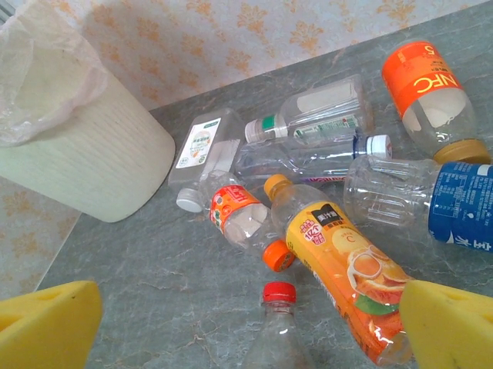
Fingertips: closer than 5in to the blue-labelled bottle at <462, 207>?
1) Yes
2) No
2)
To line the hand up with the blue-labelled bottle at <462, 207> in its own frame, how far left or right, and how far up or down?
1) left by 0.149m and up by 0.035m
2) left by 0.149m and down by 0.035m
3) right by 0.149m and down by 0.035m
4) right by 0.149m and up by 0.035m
3)
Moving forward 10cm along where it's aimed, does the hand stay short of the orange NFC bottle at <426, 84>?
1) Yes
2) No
1)
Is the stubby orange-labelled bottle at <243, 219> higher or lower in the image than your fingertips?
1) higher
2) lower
1)
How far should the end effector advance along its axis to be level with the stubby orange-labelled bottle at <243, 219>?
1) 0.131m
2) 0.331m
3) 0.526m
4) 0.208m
4)
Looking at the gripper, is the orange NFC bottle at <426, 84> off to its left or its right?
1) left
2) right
2)
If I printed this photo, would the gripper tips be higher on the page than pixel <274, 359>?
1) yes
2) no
1)
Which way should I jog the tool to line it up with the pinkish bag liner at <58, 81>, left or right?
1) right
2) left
2)
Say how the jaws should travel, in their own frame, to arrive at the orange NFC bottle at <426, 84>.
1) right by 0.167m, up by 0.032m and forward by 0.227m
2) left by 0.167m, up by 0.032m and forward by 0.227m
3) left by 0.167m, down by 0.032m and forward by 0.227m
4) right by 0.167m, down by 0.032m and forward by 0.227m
1)
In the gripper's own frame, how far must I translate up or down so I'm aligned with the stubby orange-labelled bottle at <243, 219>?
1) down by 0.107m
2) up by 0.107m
1)
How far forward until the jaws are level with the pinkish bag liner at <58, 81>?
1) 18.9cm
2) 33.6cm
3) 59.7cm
2)
